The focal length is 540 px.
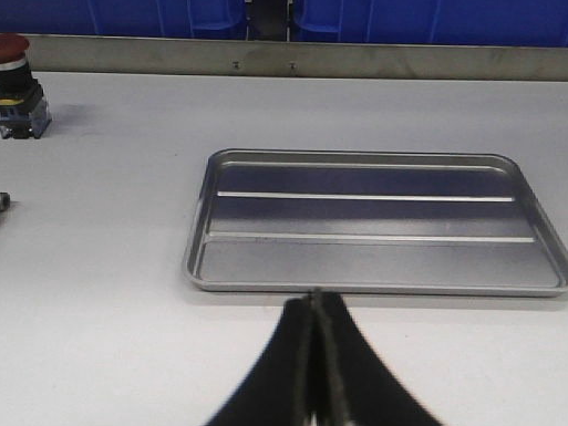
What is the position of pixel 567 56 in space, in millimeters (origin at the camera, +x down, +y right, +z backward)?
(-159, 288, -542)

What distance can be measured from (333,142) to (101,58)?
26.5 cm

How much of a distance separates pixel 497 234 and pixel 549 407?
0.416ft

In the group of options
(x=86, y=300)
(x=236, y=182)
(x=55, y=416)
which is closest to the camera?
(x=55, y=416)

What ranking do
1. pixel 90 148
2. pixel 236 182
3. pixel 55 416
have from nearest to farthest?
pixel 55 416 → pixel 236 182 → pixel 90 148

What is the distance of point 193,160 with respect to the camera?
43.6 cm

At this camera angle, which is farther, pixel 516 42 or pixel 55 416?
pixel 516 42

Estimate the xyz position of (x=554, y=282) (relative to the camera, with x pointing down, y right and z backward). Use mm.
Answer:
(42, 163, -328)

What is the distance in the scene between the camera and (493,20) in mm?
525

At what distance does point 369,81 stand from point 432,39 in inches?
2.96

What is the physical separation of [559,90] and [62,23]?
50.1 cm

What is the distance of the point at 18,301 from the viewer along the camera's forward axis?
319 mm

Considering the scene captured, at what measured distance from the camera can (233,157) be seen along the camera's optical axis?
16.86 inches

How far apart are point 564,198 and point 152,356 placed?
30.8 centimetres

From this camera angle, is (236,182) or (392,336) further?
(236,182)

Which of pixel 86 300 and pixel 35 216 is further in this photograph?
pixel 35 216

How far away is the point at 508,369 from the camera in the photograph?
283 millimetres

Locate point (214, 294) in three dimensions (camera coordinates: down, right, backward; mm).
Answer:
(48, -41, -323)

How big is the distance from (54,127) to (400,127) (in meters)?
0.299

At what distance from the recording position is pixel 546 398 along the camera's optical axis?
0.270 metres

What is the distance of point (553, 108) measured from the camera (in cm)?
50.9

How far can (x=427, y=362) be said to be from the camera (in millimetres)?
286

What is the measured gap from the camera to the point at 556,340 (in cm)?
29.8
